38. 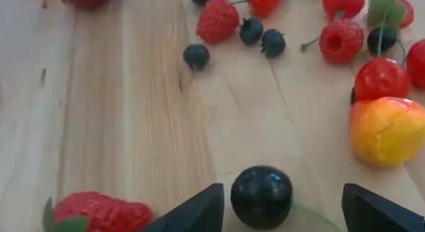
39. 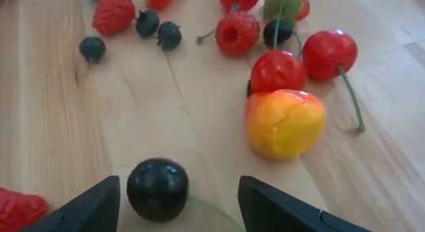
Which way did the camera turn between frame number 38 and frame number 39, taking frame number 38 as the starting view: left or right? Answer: right
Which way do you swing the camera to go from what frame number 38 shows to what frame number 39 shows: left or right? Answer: right
